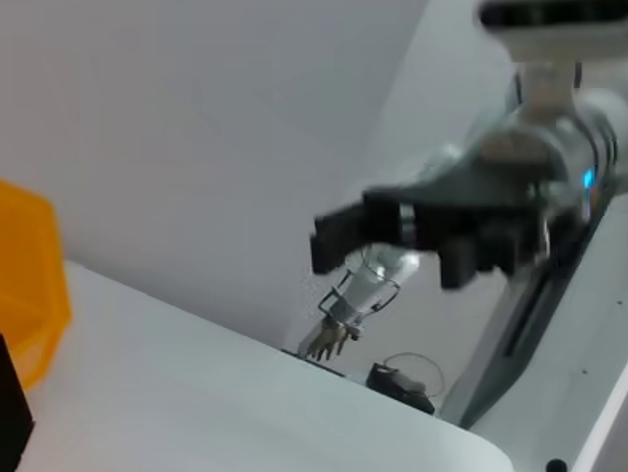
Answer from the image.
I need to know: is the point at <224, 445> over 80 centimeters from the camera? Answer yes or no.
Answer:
no
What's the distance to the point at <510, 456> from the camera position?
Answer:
Approximately 213.5 centimeters.
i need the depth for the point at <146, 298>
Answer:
Looks like 81.1 centimeters.
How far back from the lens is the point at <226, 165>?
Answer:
83.5 centimeters from the camera.
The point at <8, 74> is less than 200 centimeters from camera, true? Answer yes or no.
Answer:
yes
